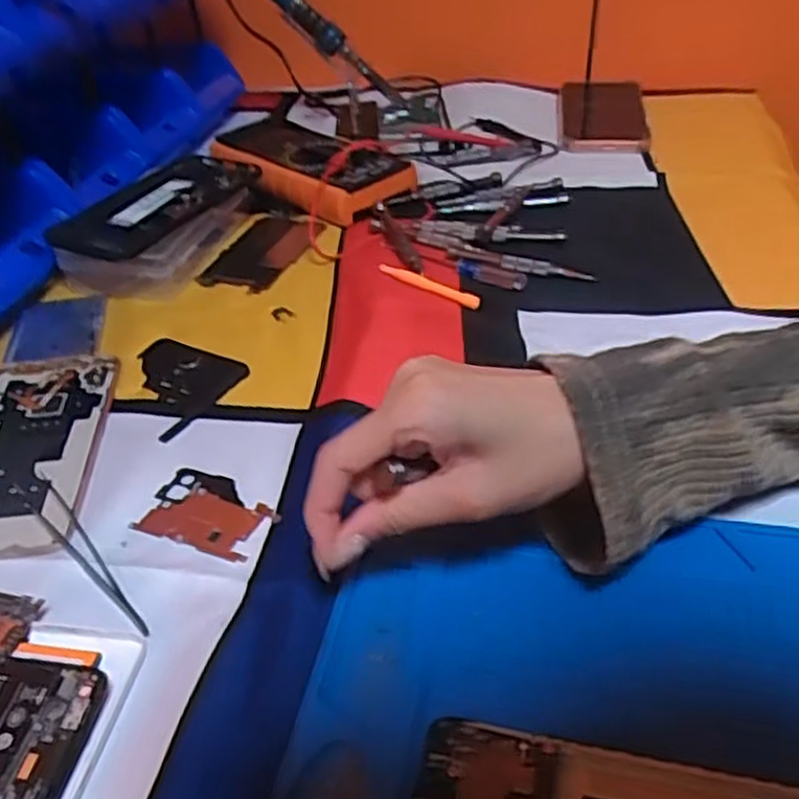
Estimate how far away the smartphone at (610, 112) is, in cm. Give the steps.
Opposite edges: (559, 116), (646, 116)
Actual span across the view ≈ 8.4 cm
Apparent span = 646 − 559 = 87 px
Focal length ≈ 780 px
Depth = focal length × actual span ÷ apparent span = 780 × 8.4 ÷ 87 = 75.3 cm
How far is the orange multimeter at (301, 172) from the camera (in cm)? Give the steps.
Opposite edges: (215, 138), (398, 195)
Actual span across the view ≈ 16.0 cm
Apparent span = √((398 − 215)² + (195 − 138)²) = 192 px
Depth = focal length × actual span ÷ apparent span = 780 × 16.0 ÷ 192 = 65.0 cm
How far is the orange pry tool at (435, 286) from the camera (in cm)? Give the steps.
Opposite edges: (378, 266), (480, 305)
Actual span across the view ≈ 7.3 cm
Apparent span = √((480 − 378)² + (305 − 266)²) = 109 px
Depth = focal length × actual span ÷ apparent span = 780 × 7.3 ÷ 109 = 52.2 cm
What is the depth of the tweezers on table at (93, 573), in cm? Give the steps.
Opposite edges: (16, 483), (144, 636)
Actual span across the view ≈ 9.1 cm
Apparent span = √((144 − 16)² + (636 − 483)²) = 199 px
Depth = focal length × actual span ÷ apparent span = 780 × 9.1 ÷ 199 = 35.7 cm
